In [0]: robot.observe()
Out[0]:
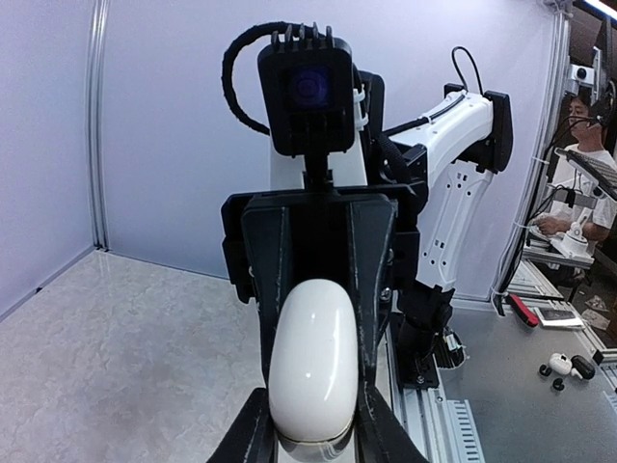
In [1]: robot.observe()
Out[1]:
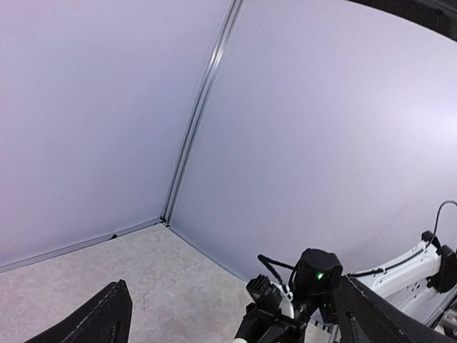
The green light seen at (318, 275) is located 30 cm from the end effector's fingertips.
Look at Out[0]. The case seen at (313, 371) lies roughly 3 cm from the fingertips.
